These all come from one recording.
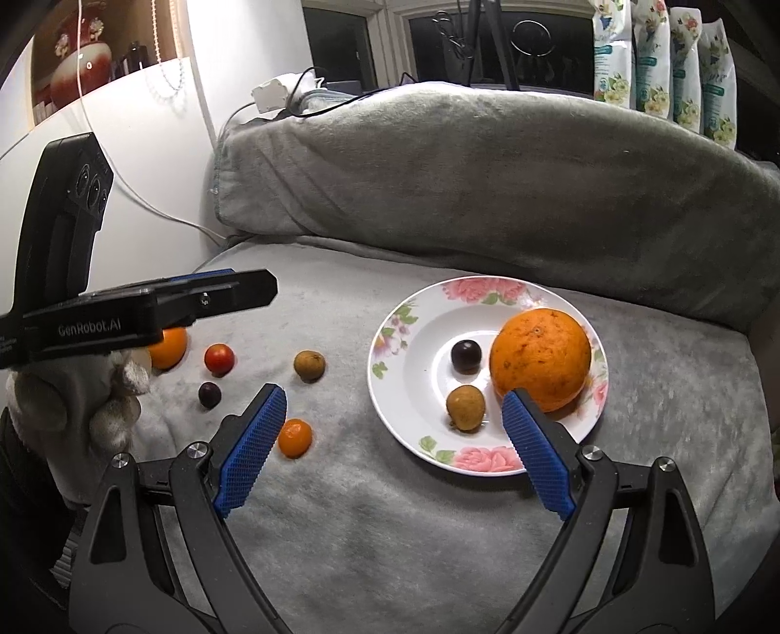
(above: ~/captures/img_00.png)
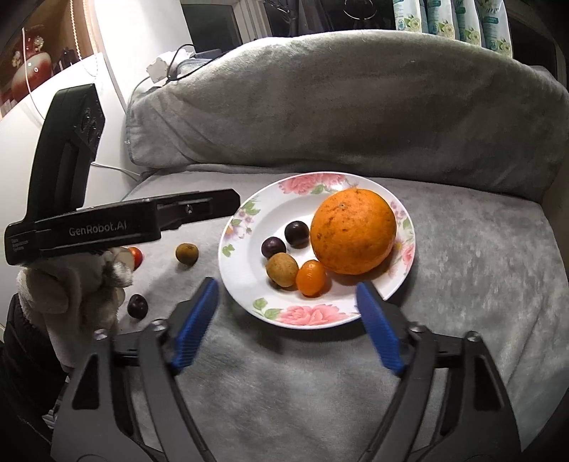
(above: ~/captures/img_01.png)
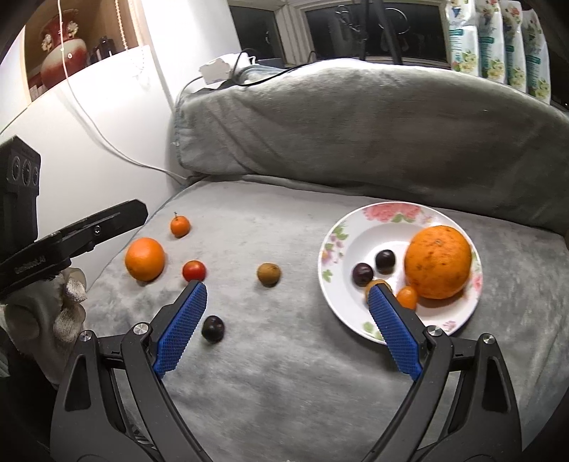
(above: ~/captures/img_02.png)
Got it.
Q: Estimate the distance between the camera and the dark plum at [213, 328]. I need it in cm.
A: 19 cm.
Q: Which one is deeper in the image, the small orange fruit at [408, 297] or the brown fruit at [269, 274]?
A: The brown fruit.
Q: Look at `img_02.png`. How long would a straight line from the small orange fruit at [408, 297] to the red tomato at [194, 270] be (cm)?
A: 25 cm.
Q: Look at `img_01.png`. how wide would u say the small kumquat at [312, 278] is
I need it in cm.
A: 3 cm.
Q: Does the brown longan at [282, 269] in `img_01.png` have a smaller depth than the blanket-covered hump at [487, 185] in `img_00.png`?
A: Yes.
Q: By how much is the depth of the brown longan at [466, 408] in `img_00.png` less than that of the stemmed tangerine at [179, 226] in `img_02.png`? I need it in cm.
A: 17 cm.
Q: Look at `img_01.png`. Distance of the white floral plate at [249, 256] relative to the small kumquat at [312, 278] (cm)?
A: 7 cm.
